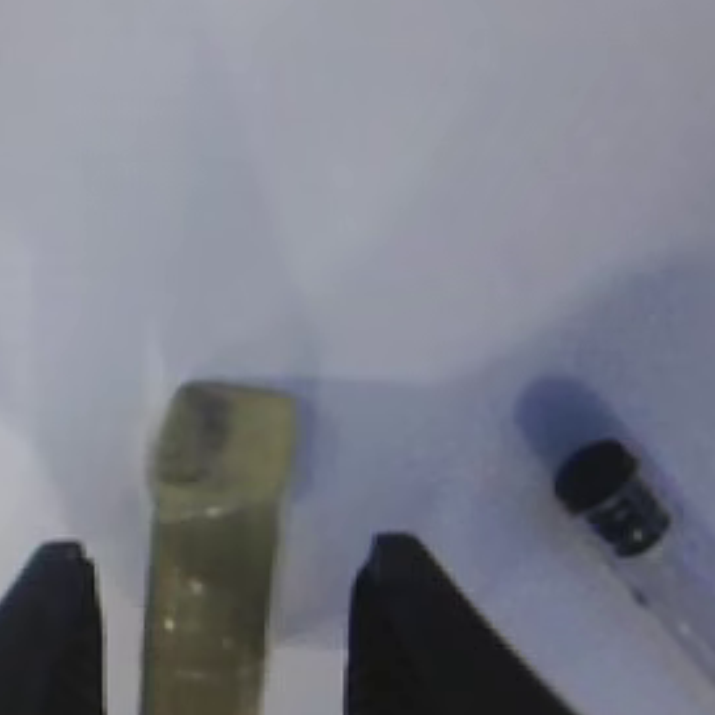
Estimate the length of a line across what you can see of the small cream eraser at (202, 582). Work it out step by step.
Actual size ~ 1.2 cm
Opposite edges: (147, 575), (274, 592)
Size in pixels = sqrt((274 - 147)**2 + (592 - 575)**2) = 128 px
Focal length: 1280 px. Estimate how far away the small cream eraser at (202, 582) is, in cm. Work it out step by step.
Distance from the camera = focal length * actual size / size in pixels = 1280 * 1.2 / 128 = 12.0 cm
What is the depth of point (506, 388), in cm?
12.6
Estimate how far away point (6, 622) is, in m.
0.099
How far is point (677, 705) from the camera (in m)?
0.138
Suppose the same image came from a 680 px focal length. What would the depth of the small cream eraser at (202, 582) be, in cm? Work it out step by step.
Distance from the camera = focal length * actual size / size in pixels = 680 * 1.2 / 128 = 6.4 cm
